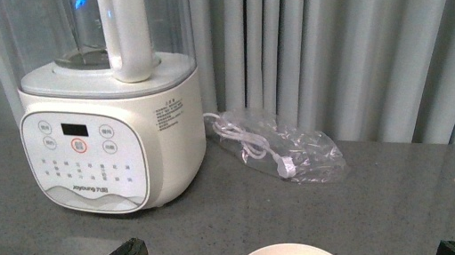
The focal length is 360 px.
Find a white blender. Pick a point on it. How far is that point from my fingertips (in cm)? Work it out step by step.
Where the fingertips would meet: at (284, 250), depth ≈ 10.0 cm
White blender: at (111, 125), depth ≈ 37.5 cm
Forward = object depth - fingertip depth = 37.5 - 10.0 = 27.5 cm
Right of the fingertips ≈ -16.1 cm
Down from the fingertips ≈ -7.1 cm
Straight-line distance = sqrt(forward^2 + right^2 + down^2) = sqrt(27.5^2 + (-16.1)^2 + (-7.1)^2) = 32.6 cm
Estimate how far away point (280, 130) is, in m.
0.61
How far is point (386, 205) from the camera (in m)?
0.49
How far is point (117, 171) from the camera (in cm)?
40.4
